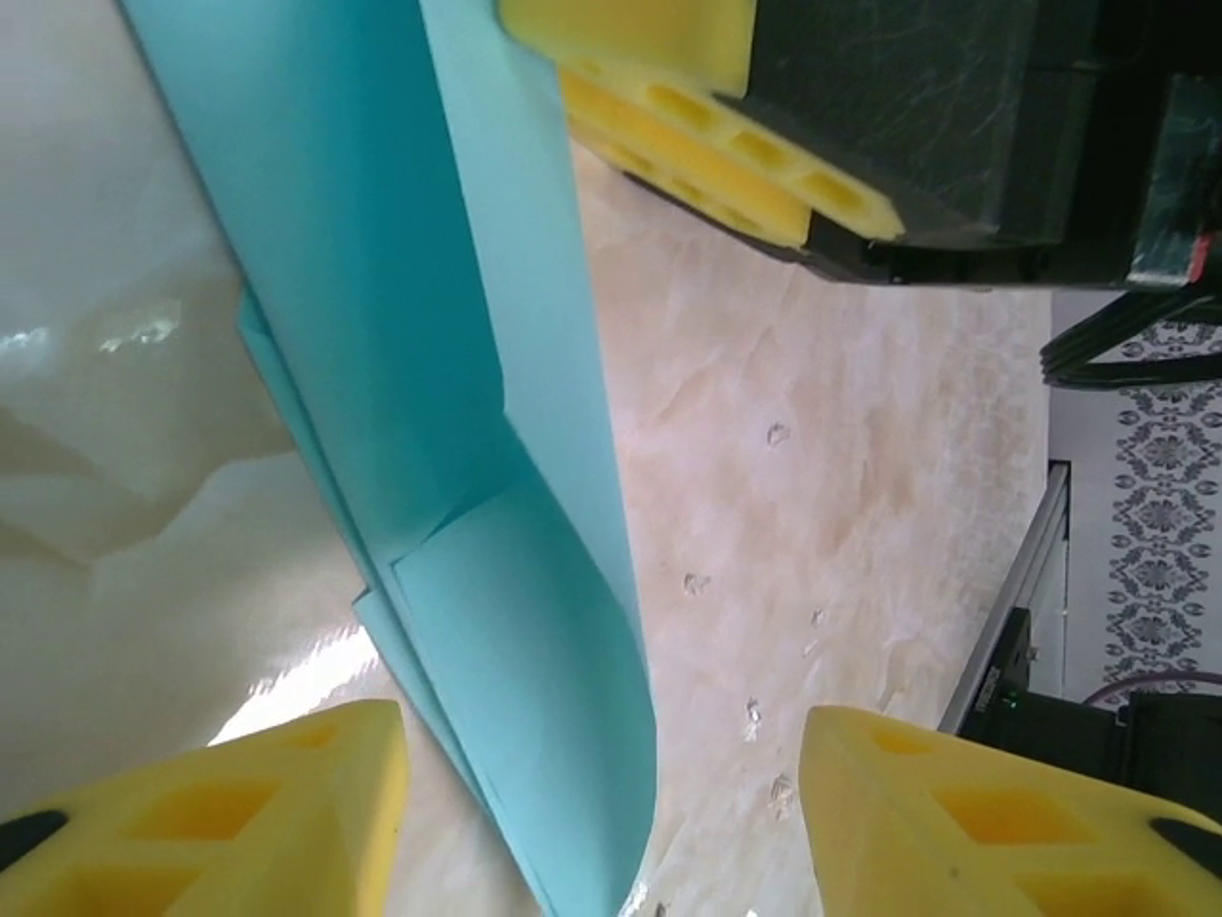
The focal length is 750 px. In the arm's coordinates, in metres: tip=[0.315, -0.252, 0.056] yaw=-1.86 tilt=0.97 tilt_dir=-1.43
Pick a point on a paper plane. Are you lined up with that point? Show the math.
Paper plane: at (440, 383)
Spot straight below the gripper: (401, 666)
Error right in the image: about 0.004 m
Error up in the image: about 0.044 m
Image right, in the arm's axes = (cos(yaw), sin(yaw)) = (cos(-1.86), sin(-1.86)) = (-0.285, -0.958)
Image up, in the arm's axes = (-sin(yaw), cos(yaw)) = (0.958, -0.285)
Move = error right * image right + error up * image up = 0.004 * (-0.285, -0.958) + 0.044 * (0.958, -0.285) = (0.041, -0.016) m
Goal = tip + move = (0.315, -0.252) + (0.041, -0.016) = (0.356, -0.268) m
Length of the move = sqrt(0.041^2 + (-0.016)^2) = 0.044 m
Lined up (within 0.02 m)? 0.044 >= 0.02, so no
